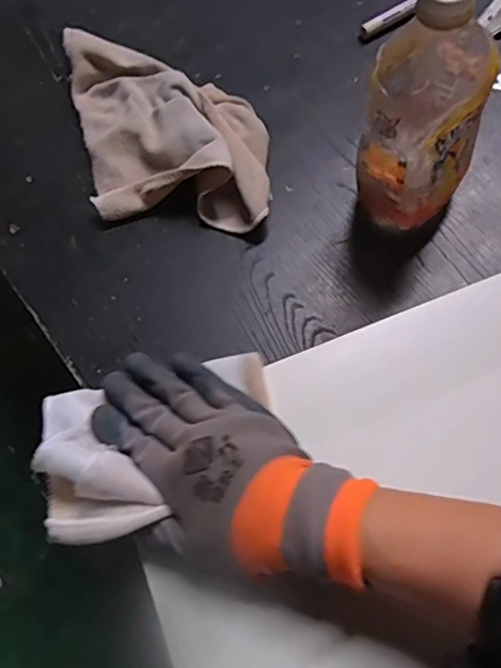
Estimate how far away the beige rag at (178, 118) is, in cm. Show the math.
Edges: (82, 131), (268, 131)
True span ≈ 16.2 cm
Apparent span = 268 − 82 = 186 px
Focal length ≈ 580 px
Depth = focal length × true span / apparent span = 580 × 16.2 / 186 = 50.5 cm
